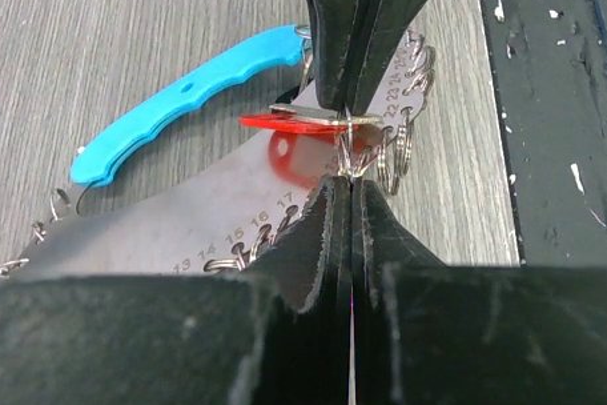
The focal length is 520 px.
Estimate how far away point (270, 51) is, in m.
0.237
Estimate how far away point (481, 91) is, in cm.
25.2
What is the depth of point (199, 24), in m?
0.263
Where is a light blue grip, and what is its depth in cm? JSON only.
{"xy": [273, 48], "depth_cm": 23.8}
